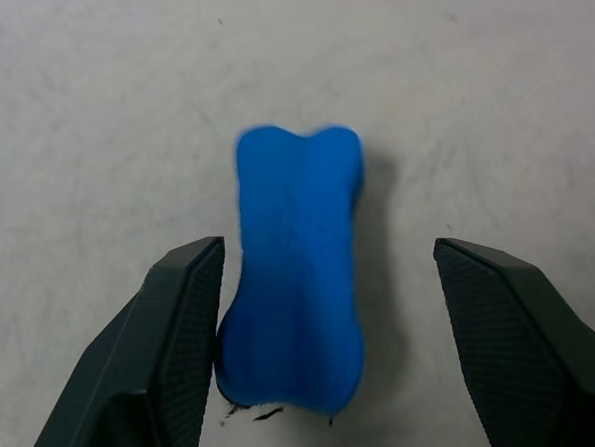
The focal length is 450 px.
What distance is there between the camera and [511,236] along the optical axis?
130 millimetres

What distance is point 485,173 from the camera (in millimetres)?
138

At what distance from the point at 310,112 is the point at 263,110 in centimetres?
1.6

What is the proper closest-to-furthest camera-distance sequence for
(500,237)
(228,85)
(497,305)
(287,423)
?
1. (497,305)
2. (287,423)
3. (500,237)
4. (228,85)

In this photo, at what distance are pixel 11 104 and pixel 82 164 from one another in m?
0.043

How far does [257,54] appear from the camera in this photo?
164 millimetres

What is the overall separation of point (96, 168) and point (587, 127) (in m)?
0.157

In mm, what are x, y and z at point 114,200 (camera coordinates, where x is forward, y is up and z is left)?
(140, 7, 58)

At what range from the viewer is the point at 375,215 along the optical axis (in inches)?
5.25

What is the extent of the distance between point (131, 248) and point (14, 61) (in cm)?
10.0

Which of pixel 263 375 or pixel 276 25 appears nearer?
pixel 263 375

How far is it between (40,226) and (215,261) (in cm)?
8.2

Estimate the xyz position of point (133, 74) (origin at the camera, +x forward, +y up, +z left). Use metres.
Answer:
(0.162, 0.055, 0.061)

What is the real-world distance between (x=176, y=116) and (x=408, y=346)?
105mm

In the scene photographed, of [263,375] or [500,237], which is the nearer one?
[263,375]

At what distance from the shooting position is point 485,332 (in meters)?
0.082

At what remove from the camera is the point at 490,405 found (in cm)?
8.0

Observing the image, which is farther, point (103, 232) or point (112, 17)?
point (112, 17)

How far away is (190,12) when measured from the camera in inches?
6.80

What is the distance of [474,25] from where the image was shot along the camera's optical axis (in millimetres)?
162

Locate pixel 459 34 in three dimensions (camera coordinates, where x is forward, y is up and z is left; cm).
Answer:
(16.1, 6.8, -5.8)

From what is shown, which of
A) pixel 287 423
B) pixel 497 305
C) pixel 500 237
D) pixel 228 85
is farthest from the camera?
pixel 228 85

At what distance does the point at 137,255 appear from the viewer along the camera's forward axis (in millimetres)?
133
